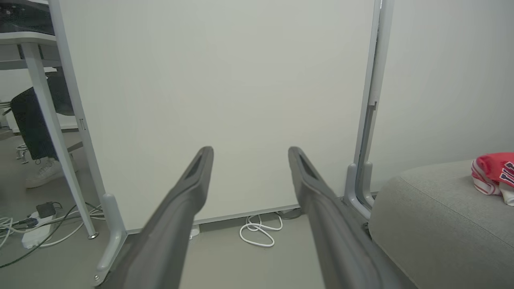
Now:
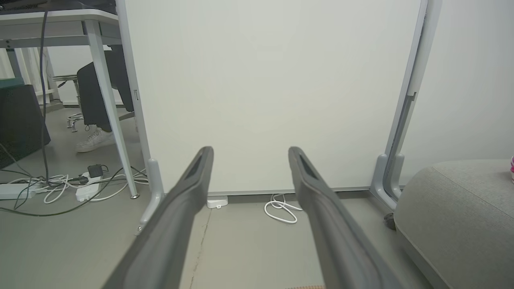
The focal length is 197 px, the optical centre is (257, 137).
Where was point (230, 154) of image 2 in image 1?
hidden
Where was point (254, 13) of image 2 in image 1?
[209, 32]
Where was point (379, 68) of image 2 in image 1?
[340, 81]
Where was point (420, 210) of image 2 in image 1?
[393, 221]
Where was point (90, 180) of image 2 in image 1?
[39, 221]
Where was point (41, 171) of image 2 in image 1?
out of view
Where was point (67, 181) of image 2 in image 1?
[11, 226]
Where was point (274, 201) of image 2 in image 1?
[250, 224]
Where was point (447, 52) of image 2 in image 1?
[401, 62]
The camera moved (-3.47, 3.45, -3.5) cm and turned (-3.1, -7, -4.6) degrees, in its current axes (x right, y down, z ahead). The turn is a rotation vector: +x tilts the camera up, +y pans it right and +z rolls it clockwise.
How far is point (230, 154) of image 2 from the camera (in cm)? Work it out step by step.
Same point in image 1: hidden, so can't triangulate
Depth ≈ 78.6 cm
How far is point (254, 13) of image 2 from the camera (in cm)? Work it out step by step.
Same point in image 1: (209, 32)
Lens distortion: small
With the camera's turn undone = (209, 32) rotated by (3.1, 7, 4.6) degrees = (242, 18)
Shift in x = 242 − 254 = -12 px
Pixels from centre = 242 − 257 = -15 px
Depth = (focal length × move right − pixels from centre × move ahead) ÷ shift = (197 × (-3.47) − (-15) × (-3.5)) ÷ (-12) = (-683.59 − 52.5) ÷ (-12) = -736.09 ÷ (-12) = 61.3 cm
